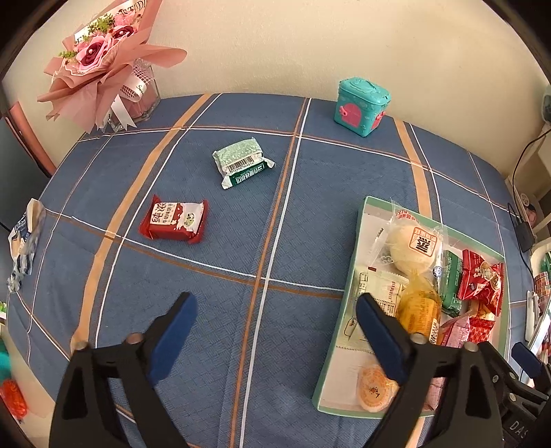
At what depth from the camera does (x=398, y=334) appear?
7.0 cm

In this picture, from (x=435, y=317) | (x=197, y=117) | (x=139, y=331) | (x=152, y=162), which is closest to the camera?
(x=435, y=317)

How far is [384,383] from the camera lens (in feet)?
0.438

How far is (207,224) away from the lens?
24.3 centimetres

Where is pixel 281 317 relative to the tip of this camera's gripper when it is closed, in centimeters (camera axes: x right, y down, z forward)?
(0.7, 4.4, 6.8)

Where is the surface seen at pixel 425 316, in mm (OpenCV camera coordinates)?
(137, 72, 147)

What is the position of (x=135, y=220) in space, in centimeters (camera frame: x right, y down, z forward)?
(-19.2, -2.3, 24.6)

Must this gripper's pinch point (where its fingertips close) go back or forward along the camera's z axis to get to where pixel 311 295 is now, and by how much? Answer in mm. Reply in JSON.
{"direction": "forward", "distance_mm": 77}

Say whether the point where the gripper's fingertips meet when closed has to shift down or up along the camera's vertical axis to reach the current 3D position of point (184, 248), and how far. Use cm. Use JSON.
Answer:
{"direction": "up", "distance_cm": 2.1}

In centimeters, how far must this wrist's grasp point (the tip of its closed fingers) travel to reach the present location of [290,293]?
8.3

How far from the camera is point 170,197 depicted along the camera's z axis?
26.0cm

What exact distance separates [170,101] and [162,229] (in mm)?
388

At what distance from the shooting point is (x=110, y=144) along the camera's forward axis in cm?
33.2

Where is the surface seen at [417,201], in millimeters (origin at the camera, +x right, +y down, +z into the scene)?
(211, -53, 258)

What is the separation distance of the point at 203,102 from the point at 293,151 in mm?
259

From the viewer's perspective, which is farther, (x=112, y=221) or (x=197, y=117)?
(x=197, y=117)

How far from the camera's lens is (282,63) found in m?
0.345

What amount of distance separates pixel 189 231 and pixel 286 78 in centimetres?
39.8

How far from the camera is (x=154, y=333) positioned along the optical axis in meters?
0.068

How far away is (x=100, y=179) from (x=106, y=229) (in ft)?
0.424

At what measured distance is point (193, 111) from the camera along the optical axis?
0.357 meters

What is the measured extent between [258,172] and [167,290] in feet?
0.613

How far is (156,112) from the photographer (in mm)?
374

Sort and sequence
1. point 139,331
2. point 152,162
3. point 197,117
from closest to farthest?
1. point 139,331
2. point 152,162
3. point 197,117

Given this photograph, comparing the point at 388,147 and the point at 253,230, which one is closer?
the point at 253,230

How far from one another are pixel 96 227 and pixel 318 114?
1.409ft

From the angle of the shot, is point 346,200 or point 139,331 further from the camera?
point 346,200
